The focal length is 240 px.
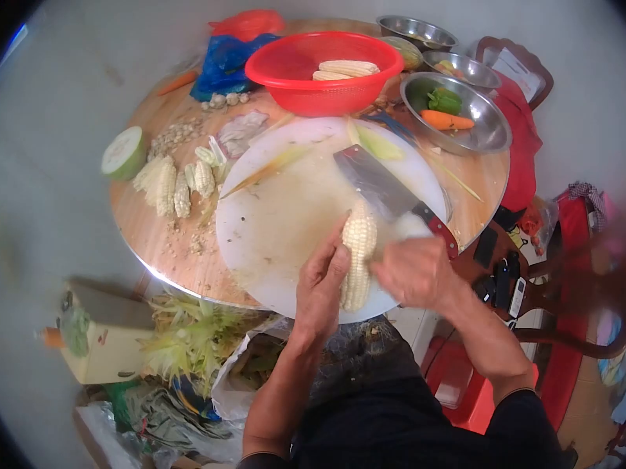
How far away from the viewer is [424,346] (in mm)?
949

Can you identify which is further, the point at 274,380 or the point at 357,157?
the point at 357,157

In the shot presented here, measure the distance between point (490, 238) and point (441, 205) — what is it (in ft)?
1.741

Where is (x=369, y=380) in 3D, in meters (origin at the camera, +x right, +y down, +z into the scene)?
(0.106, 0.280, 0.390)

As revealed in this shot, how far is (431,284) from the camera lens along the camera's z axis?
23.4 cm

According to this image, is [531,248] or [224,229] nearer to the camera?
[224,229]

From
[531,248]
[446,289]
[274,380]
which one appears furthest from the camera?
[531,248]

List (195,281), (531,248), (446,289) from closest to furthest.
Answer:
1. (446,289)
2. (195,281)
3. (531,248)

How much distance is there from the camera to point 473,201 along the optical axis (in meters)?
0.427

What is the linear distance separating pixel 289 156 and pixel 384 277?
1.022 feet

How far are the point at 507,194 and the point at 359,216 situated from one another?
0.973 meters

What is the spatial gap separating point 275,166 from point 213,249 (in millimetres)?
197

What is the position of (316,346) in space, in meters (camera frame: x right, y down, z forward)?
(0.003, 0.141, 0.282)

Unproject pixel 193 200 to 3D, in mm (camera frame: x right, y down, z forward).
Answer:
(-254, -72, 464)

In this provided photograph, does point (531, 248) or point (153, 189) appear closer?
point (153, 189)

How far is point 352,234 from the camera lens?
27.3 cm

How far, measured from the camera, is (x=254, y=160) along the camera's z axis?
45.8 centimetres

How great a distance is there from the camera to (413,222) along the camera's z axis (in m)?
0.381

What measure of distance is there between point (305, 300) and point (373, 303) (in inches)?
4.56

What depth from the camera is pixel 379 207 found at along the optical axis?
0.404 metres

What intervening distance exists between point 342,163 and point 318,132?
0.331 feet

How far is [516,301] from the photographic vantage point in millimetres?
607

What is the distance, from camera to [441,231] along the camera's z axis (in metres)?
0.358
